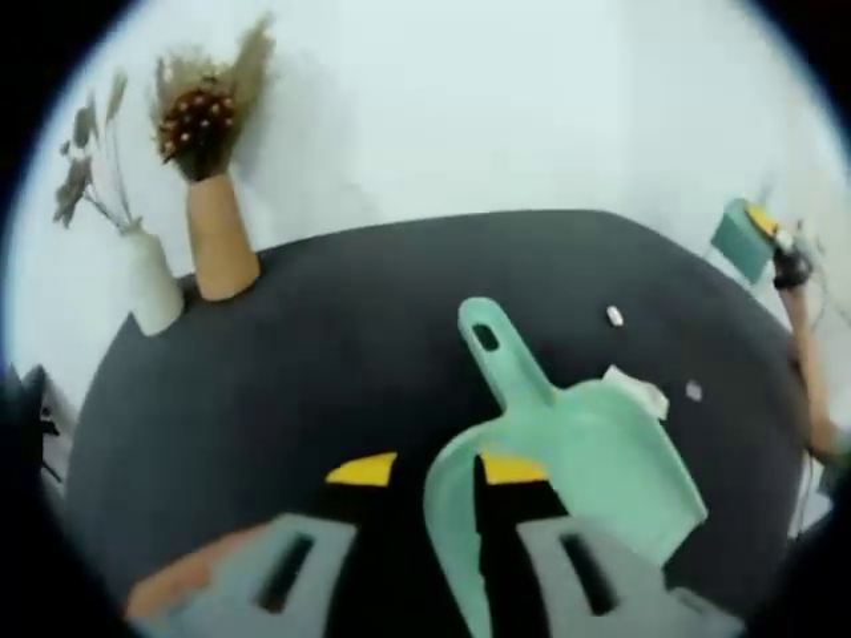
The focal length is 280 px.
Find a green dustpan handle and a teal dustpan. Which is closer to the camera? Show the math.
Green dustpan handle: pixel (519, 384), depth ≈ 14.8 cm
Teal dustpan: pixel (616, 471), depth ≈ 10.5 cm
Depths: 10.5 < 14.8
Closer to the camera: teal dustpan
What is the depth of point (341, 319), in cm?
23.0
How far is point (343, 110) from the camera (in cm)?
31.3
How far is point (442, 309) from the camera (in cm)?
24.5
